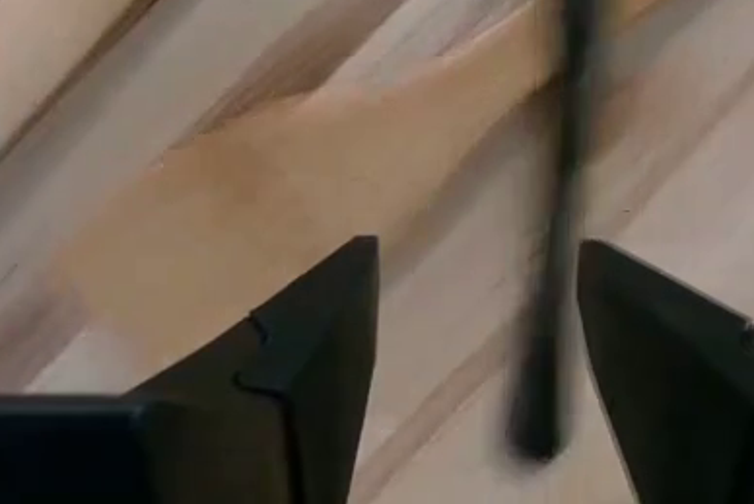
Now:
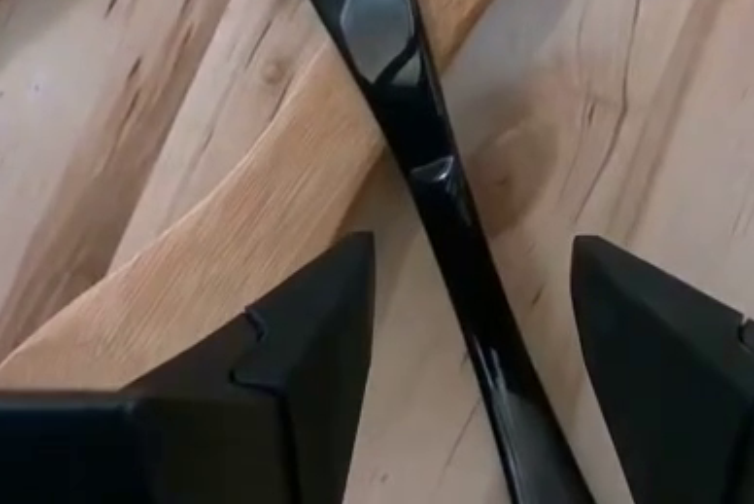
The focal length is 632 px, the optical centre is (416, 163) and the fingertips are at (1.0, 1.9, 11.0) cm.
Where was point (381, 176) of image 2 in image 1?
[529, 102]
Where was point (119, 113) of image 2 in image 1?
out of view
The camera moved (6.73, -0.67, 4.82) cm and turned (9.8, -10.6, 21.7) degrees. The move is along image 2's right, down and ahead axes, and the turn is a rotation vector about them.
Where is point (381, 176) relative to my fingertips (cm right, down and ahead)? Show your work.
Match in image 1: (529, 102)
Lens distortion: small
With the camera's turn undone = (529, 102) rotated by (-9.8, 10.6, -21.7) degrees = (639, 146)
Shift in x = 639 - 381 = 258 px
Pixels from centre = 639 - 416 = 223 px
Depth = (focal length × move right - pixels from centre × move ahead) / shift = (632 × 6.73 - 223 × 4.82) / 258 = (4253.36 - 1074.86) / 258 = 3178.5 / 258 = 12.3 cm
Right of the camera = (x - centre x) × depth / focal length = (381 - 416) × 12.3 / 632 = -0.7 cm
Down from the camera = (y - centre y) × depth / focal length = (176 - 163) × 12.3 / 632 = 0.3 cm
From the fingertips = (right, down, depth) - fingertips = (-0.7, 0.3, 12.3) - (1.0, 1.9, 11.0) = (-1.7, -1.6, 1.3) cm
Would the fingertips close on that exact spot? no
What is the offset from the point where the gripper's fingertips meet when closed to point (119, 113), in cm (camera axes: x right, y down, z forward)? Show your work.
Match in image 1: out of view, so can't triangulate
Depth ≈ 12.9 cm
Right of the camera = (x - centre x) × depth / focal length = (119 - 416) × 12.9 / 632 = -6.1 cm
Down from the camera = (y - centre y) × depth / focal length = (113 - 163) × 12.9 / 632 = -1.0 cm
From the fingertips = (right, down, depth) - fingertips = (-6.1, -1.0, 12.9) - (1.0, 1.9, 11.0) = (-7.1, -2.9, 1.9) cm
Would the fingertips close on that exact spot? no
